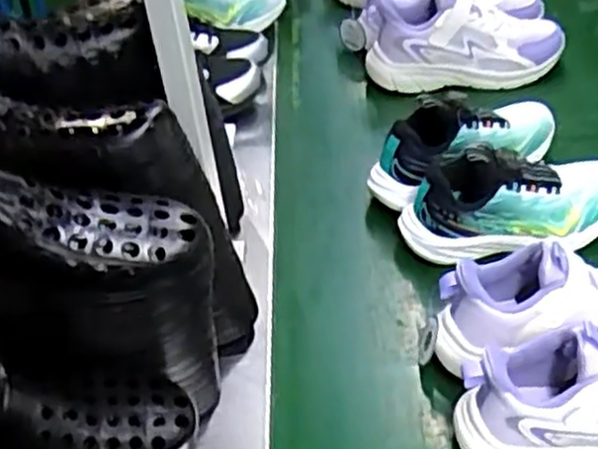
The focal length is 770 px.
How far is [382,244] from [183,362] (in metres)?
0.314

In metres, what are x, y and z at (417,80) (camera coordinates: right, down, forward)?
(0.158, -0.190, 1.014)

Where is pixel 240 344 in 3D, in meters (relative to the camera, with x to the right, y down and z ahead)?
(-0.052, 0.109, 0.701)

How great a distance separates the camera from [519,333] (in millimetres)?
629

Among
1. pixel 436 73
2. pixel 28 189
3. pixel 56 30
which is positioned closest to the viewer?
pixel 28 189

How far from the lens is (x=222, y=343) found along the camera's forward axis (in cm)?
67.0

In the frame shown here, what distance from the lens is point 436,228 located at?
0.769m

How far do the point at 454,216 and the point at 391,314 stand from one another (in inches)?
4.49

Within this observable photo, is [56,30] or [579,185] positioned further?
[579,185]

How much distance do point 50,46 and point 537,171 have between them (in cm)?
46.2

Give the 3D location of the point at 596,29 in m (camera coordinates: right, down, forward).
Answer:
(0.472, -0.311, 1.189)

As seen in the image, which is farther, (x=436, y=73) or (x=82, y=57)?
(x=436, y=73)

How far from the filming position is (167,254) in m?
0.474

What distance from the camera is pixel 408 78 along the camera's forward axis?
101.1 cm

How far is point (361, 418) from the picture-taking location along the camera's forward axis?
656mm

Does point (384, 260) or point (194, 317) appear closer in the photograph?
point (194, 317)

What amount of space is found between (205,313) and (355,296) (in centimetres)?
27.3

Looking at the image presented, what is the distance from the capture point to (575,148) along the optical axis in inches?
34.20

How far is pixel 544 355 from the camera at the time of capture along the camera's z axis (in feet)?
1.966

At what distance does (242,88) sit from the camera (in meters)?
0.956

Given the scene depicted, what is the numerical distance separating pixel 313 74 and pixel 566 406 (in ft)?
2.620

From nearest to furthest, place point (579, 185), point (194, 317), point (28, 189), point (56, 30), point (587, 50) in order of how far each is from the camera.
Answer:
point (28, 189), point (194, 317), point (56, 30), point (579, 185), point (587, 50)

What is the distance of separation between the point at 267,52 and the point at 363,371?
0.526m
